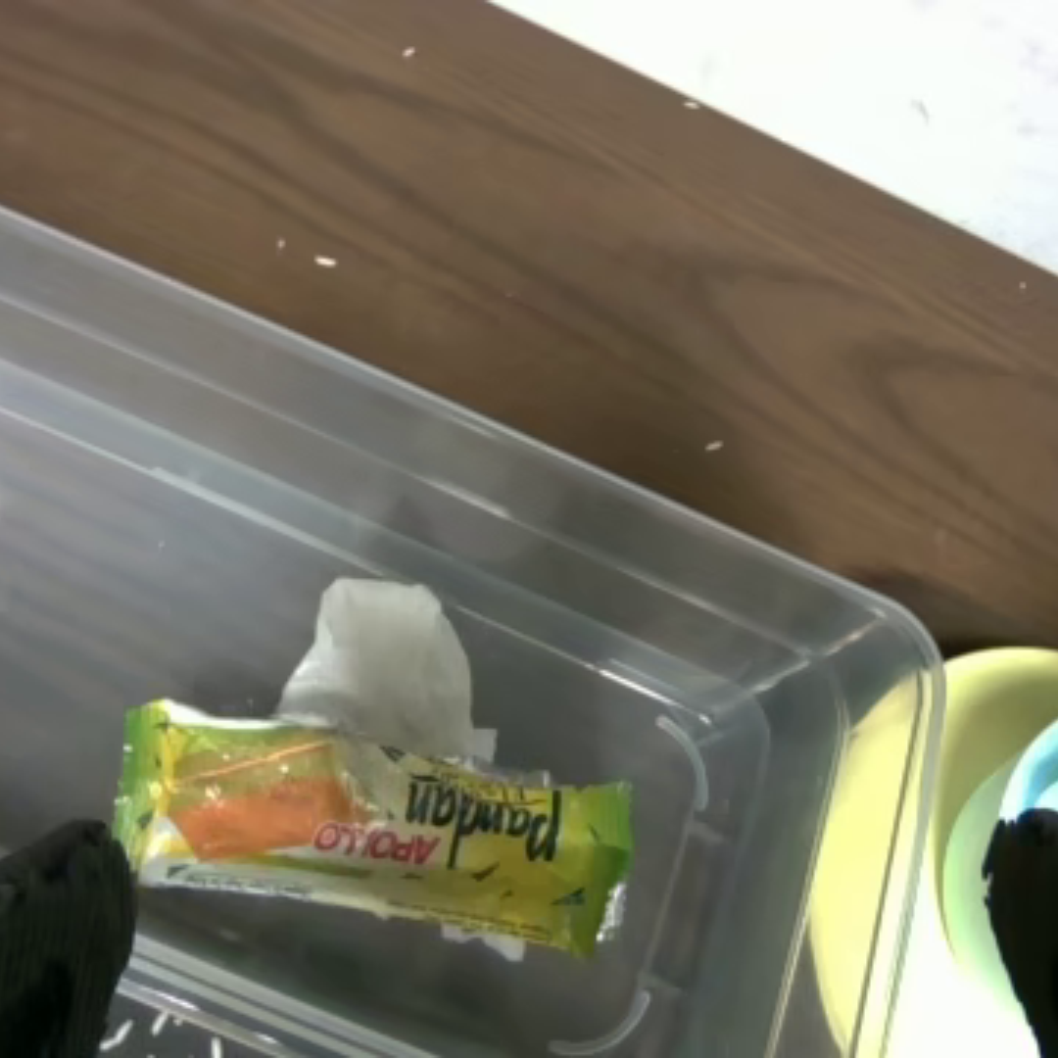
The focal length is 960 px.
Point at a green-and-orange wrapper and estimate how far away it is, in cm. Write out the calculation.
Location: (268, 806)
Edges: (122, 786), (626, 872)
Span in the image = sqrt((626 - 122)^2 + (872 - 786)^2) = 511 px
Physical span ≈ 13.0 cm
Distance = focal length * physical span / span in the image = 960 * 13.0 / 511 = 24.4 cm
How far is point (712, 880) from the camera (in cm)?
28.9
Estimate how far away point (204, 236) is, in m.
0.354
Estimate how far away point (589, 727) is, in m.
0.303
